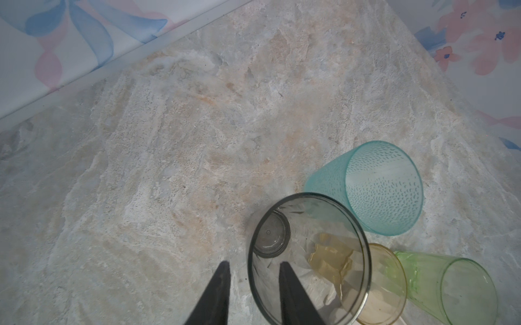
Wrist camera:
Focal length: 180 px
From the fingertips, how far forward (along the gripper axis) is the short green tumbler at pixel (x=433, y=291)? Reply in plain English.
The approach-axis offset between the TCP and the short green tumbler at pixel (x=433, y=291) is 6.3 centimeters.
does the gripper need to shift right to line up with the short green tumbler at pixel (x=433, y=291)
Yes
